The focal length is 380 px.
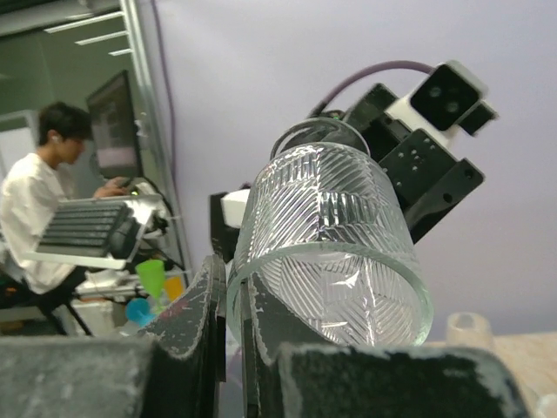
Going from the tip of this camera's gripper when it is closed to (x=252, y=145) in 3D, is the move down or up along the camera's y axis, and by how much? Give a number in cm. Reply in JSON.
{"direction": "up", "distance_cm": 16.4}

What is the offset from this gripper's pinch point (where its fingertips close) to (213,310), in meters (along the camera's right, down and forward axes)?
(0.001, 0.004, -0.055)

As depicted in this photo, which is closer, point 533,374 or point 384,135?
point 384,135

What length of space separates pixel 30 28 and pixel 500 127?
12.690 feet

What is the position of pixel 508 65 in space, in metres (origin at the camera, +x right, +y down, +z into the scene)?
(0.454, -0.284, 0.786)

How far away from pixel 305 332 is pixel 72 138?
181.2 centimetres

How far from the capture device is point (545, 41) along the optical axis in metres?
0.772

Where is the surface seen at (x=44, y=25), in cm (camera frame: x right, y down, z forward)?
(-209.2, -164.3, 316.7)

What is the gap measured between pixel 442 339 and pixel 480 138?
0.462m

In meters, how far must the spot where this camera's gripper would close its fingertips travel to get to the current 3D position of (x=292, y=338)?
0.076

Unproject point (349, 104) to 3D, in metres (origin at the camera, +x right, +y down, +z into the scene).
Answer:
(0.148, -0.222, 0.815)

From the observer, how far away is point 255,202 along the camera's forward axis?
15.9cm

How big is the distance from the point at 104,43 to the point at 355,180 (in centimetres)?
379.9

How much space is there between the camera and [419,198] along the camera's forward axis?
0.271 metres

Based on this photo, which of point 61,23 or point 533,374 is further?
point 61,23

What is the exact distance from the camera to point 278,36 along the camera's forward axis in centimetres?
79.1

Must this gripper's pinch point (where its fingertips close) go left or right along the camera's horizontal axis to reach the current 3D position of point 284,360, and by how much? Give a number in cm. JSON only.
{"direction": "right", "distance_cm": 1.8}

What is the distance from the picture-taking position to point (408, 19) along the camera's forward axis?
0.773 meters

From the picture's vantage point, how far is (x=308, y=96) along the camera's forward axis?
0.818 m

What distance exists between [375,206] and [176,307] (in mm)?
86

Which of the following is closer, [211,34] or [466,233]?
[211,34]

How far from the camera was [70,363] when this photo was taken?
0.031 m

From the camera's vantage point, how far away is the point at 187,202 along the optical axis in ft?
2.930

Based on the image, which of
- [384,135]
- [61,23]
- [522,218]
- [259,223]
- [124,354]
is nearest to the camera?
[124,354]

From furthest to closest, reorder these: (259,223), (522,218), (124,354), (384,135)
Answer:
(522,218) > (384,135) > (259,223) > (124,354)

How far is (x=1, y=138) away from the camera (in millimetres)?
3463

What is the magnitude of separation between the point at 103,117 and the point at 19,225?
42.09 inches
